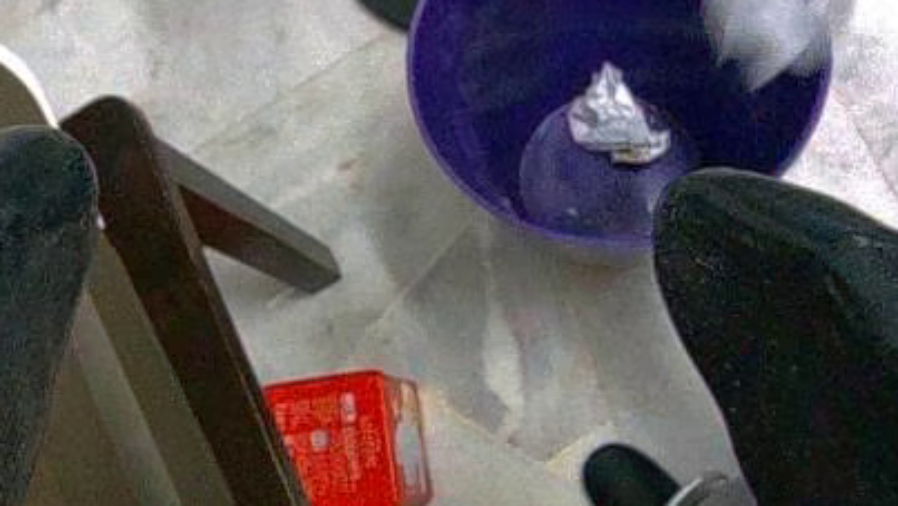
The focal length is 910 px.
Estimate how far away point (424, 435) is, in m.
0.846
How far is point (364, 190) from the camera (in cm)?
93.6
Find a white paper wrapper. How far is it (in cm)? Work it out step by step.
Pixel: (607, 117)
Opposite edges: (586, 92), (644, 163)
Size in pixels = sqrt((644 - 586)**2 + (163 - 92)**2) = 92 px
Actual size ~ 8.5 cm
Depth = focal length * actual size / size in pixels = 910 * 8.5 / 92 = 84.1 cm
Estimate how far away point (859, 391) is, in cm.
6.9
